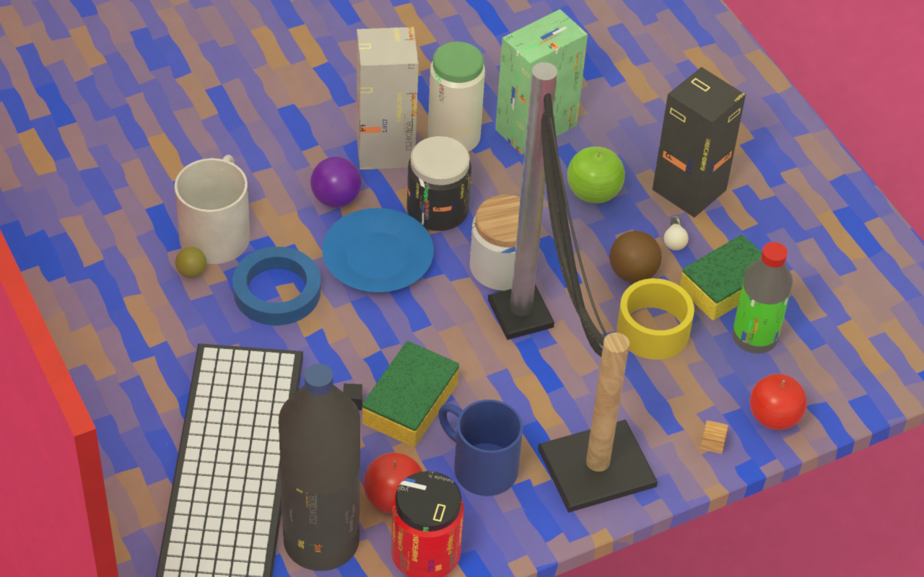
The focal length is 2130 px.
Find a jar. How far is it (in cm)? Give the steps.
Pixel: (456, 93)
Endpoints: (453, 137), (459, 42)
Size in pixels = sqrt((459 - 453)**2 + (137 - 42)**2) = 95 px
Real size ~ 13.0 cm
Distance from the camera = focal length * real size / size in pixels = 2130 * 13.0 / 95 = 291.5 cm
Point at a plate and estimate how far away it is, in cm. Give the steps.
Pixel: (377, 249)
Endpoints: (322, 249), (433, 249)
Size in pixels = 433 - 322 = 111 px
Real size ~ 14.2 cm
Distance from the camera = focal length * real size / size in pixels = 2130 * 14.2 / 111 = 272.5 cm
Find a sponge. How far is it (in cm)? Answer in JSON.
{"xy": [720, 276], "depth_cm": 269.1}
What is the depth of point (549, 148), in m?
2.397
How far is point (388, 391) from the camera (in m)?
2.553
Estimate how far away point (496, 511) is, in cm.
249.7
